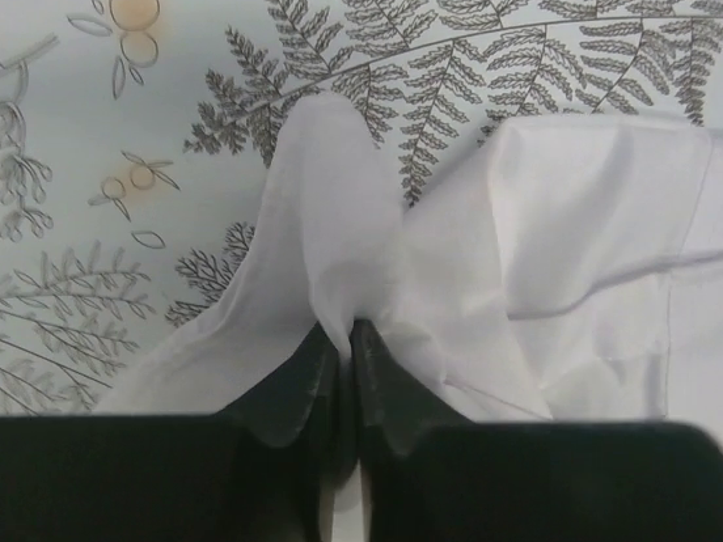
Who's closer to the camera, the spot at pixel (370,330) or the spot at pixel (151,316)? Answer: The spot at pixel (370,330)
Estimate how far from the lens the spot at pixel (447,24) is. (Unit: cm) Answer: 13.2 cm
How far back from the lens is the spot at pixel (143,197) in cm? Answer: 14.2 cm
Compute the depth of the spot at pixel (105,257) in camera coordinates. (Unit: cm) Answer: 14.6 cm
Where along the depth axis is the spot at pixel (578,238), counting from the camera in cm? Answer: 14.7 cm
